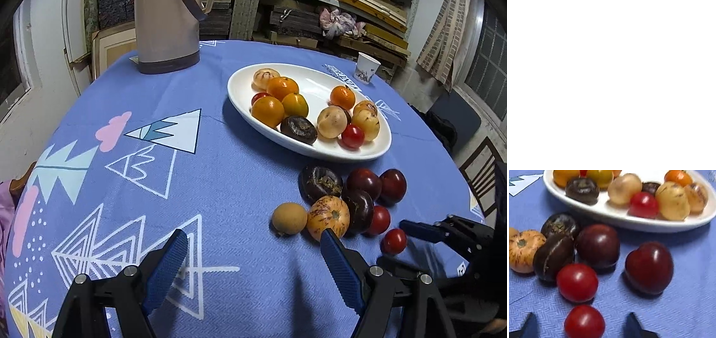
<question>Depth to the striped orange fruit @ (x=522, y=250), please. [centimetres] Digits only.</question>
<answer>13.5</answer>
<question>I'm trying to tell which is farther from the camera, the spot at (x=544, y=254) or the blue tablecloth @ (x=714, y=284).</question>
<answer>blue tablecloth @ (x=714, y=284)</answer>
<question>Estimate depth: the spot at (x=674, y=183). [centimetres] Digits only.</question>
<answer>18.3</answer>
<question>the depth at the spot at (x=711, y=225) (centimetres)? Digits only.</question>
<answer>23.4</answer>
<question>Checking: how far is the blue tablecloth @ (x=714, y=284) from the striped orange fruit @ (x=522, y=250) (centimetres)? Digits only.</question>
<answer>18.8</answer>
<question>For this image, determine the depth of the spot at (x=590, y=244). [centimetres] Digits only.</question>
<answer>14.2</answer>
<question>I want to know how far the spot at (x=713, y=214) is from the camera. [centimetres] Digits only.</question>
<answer>18.6</answer>
